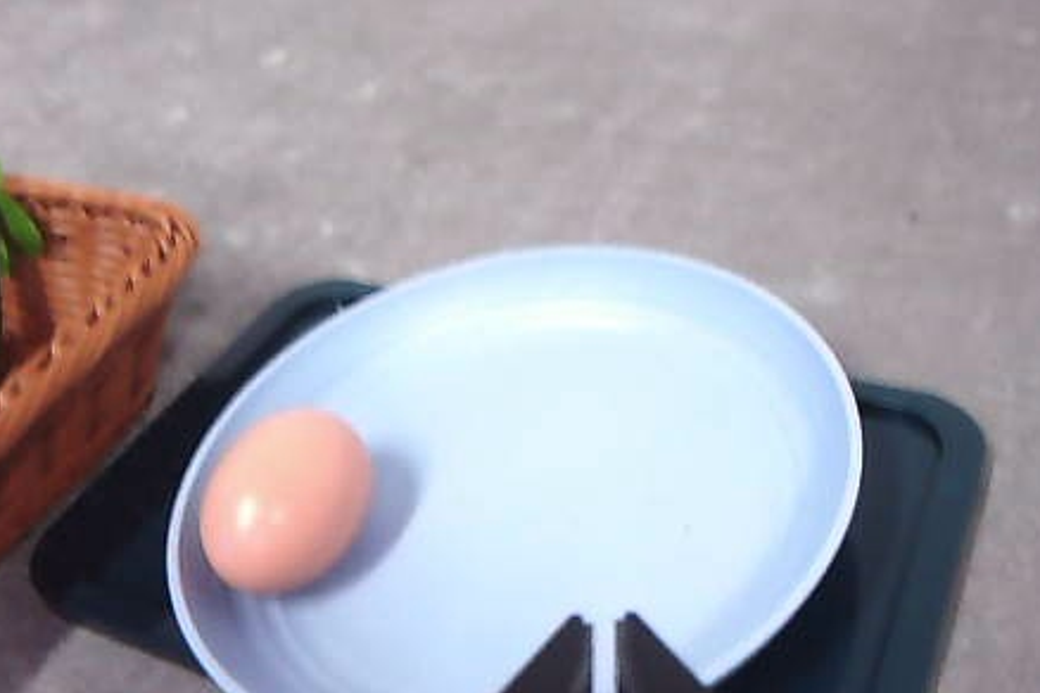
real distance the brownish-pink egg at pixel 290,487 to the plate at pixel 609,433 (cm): 10
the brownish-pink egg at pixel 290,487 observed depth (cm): 29
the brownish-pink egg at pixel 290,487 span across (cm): 5
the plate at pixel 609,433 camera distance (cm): 34
